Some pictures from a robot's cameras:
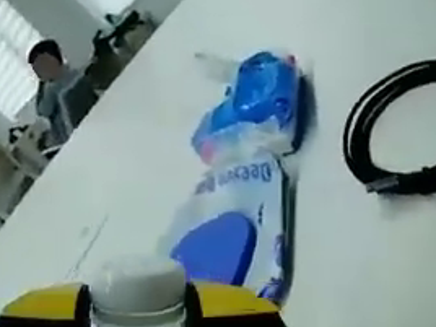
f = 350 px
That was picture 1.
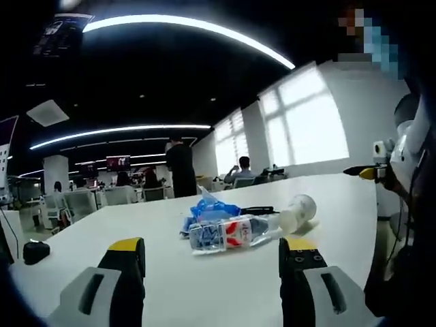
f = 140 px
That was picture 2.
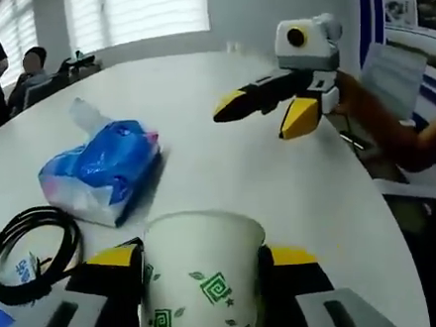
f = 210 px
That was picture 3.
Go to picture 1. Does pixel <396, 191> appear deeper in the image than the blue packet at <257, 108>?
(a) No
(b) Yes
(a)
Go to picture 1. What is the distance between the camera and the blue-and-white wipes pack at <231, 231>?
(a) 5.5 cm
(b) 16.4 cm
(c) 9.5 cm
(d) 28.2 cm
(d)
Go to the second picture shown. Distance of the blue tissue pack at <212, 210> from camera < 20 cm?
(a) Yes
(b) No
(b)
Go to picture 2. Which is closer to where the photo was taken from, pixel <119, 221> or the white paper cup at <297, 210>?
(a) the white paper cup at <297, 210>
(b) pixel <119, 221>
(a)
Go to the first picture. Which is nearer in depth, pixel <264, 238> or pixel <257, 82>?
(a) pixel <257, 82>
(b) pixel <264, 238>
(b)
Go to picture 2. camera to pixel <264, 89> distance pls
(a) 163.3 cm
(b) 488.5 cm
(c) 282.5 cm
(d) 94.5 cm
(c)
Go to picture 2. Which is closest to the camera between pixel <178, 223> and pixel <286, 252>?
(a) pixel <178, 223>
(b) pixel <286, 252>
(b)
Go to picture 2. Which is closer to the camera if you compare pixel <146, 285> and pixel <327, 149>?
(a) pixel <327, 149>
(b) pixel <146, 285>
(b)
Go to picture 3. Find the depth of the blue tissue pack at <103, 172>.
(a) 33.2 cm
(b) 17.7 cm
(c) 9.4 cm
(b)
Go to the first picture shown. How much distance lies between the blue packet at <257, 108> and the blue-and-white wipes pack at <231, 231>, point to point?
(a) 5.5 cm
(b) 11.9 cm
(b)
